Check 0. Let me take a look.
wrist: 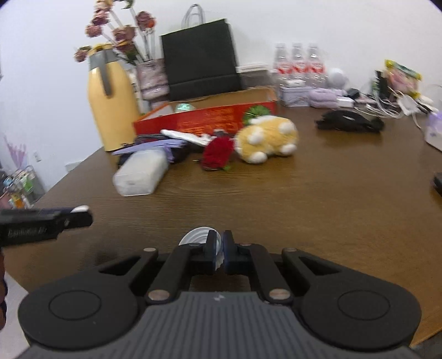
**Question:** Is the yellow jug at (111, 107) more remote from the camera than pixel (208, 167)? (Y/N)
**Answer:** Y

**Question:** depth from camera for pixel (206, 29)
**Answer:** 52.6 centimetres

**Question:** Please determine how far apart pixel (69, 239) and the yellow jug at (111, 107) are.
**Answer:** 37.3 centimetres

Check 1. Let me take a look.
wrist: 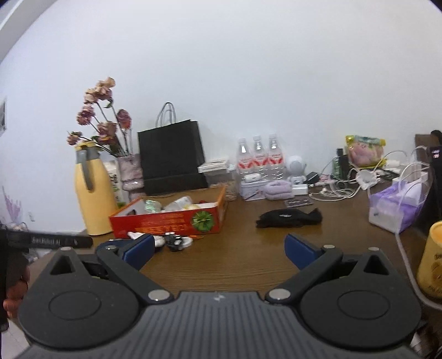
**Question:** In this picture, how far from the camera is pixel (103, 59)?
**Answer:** 81.0 centimetres

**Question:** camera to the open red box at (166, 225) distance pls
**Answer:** 51.3 centimetres

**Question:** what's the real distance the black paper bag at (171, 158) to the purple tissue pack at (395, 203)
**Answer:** 72.3 centimetres

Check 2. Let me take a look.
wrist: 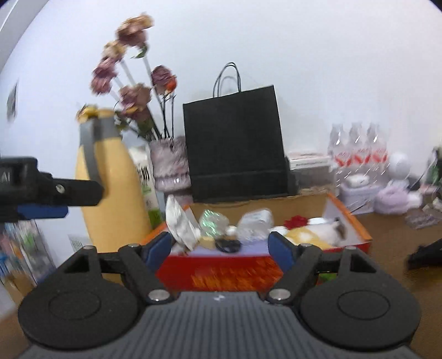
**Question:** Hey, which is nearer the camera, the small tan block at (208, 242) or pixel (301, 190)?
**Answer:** the small tan block at (208, 242)

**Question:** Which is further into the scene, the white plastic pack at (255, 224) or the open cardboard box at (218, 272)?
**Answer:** the white plastic pack

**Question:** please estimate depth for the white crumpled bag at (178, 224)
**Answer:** 38.9 centimetres

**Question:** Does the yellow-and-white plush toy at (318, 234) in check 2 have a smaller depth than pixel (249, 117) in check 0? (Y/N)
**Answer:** Y

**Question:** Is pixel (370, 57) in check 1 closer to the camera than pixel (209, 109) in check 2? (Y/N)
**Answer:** N

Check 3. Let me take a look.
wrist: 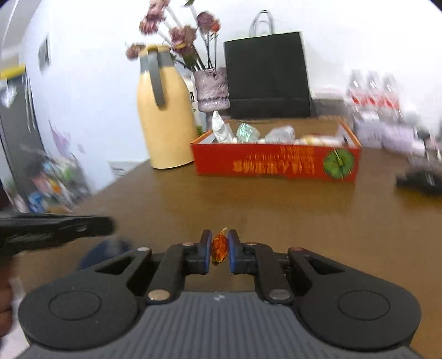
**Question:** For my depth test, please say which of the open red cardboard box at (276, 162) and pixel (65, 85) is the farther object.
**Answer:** pixel (65, 85)

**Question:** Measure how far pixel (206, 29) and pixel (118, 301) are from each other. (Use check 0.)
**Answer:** 71.6 centimetres

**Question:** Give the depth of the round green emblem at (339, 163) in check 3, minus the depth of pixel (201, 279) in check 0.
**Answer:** 14.8 centimetres

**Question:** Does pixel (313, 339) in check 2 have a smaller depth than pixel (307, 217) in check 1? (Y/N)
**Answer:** Y

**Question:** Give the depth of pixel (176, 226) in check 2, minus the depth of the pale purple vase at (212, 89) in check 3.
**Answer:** -23.1 centimetres

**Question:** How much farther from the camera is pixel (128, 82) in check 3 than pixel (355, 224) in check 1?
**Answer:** 48.9 centimetres

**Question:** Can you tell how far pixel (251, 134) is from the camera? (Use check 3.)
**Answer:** 52.5 centimetres

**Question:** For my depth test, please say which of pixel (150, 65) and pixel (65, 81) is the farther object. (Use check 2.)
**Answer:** pixel (65, 81)

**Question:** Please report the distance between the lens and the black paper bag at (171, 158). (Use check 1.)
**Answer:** 76.4 centimetres

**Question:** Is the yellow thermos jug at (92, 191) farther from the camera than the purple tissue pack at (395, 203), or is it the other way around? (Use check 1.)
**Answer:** the yellow thermos jug

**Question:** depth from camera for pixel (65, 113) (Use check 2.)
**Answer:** 77.7 centimetres

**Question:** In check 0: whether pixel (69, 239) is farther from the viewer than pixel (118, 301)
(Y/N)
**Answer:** Y

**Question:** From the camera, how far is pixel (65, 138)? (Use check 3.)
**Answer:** 142.5 centimetres

